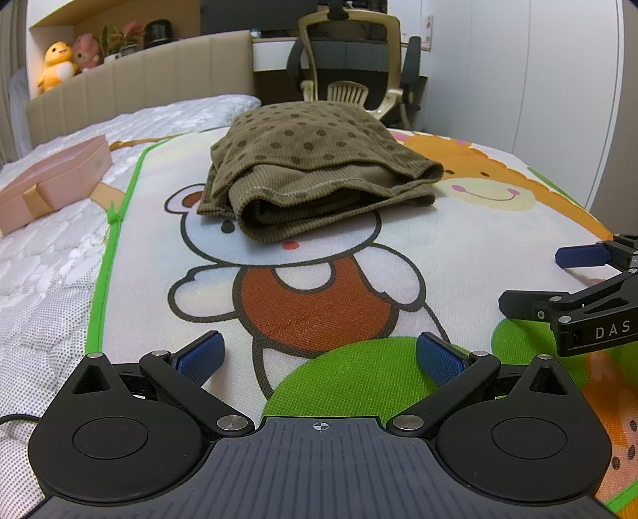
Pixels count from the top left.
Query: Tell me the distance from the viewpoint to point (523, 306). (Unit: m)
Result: 0.151 metres
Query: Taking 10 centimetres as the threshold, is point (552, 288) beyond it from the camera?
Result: yes
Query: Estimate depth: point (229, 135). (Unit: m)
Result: 0.311 metres
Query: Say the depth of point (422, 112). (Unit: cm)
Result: 145.4 centimetres
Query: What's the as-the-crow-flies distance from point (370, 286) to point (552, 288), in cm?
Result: 15.7 centimetres
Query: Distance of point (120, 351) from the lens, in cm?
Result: 14.1 centimetres
